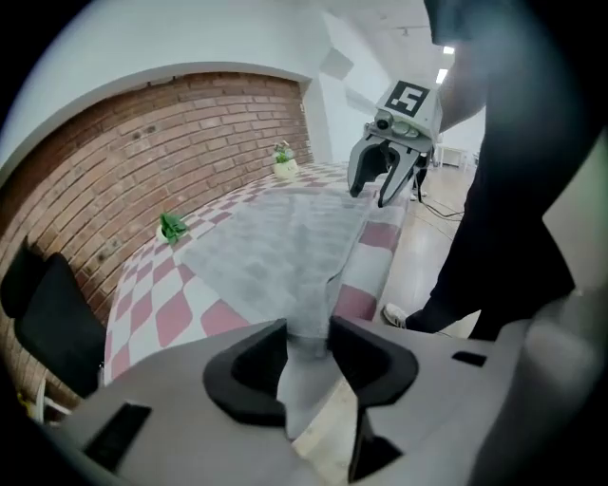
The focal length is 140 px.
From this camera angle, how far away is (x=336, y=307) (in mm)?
133

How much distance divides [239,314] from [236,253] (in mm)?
116

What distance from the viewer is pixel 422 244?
1172 mm

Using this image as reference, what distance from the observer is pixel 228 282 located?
18.5 cm

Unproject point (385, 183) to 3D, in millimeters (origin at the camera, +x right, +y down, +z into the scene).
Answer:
(114, -91, 186)

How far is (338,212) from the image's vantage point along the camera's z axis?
275mm

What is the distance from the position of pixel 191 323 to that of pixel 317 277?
0.171m

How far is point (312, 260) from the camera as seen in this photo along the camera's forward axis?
187mm

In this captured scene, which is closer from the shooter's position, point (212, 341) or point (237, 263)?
point (212, 341)

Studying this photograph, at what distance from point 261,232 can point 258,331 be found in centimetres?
20.4

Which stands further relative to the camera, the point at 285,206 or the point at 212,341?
the point at 285,206

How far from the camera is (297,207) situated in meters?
0.318

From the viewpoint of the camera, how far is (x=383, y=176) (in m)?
0.447

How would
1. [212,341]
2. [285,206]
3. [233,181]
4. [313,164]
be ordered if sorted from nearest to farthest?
1. [212,341]
2. [285,206]
3. [233,181]
4. [313,164]

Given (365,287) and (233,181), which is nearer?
(365,287)

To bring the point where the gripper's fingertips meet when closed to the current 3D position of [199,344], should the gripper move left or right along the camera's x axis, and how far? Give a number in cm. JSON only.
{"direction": "left", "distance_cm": 6.7}

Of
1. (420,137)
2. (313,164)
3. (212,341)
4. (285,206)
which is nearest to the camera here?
(212,341)

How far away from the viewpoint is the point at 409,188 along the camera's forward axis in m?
0.341

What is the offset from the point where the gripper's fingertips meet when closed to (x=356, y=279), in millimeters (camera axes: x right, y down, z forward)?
(47, -15, 44)

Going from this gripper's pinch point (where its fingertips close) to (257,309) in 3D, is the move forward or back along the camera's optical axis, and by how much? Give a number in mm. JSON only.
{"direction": "forward", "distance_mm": 36}

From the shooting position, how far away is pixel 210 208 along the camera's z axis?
1.780 ft

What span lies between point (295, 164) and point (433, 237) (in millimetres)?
1500

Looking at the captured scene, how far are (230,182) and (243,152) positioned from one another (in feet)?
0.658

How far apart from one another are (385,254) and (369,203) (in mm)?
159

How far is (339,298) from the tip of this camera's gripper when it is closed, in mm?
39

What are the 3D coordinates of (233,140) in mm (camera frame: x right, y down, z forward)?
(-409, -580, 638)

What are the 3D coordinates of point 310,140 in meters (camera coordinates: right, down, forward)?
(0.026, -0.910, 1.083)
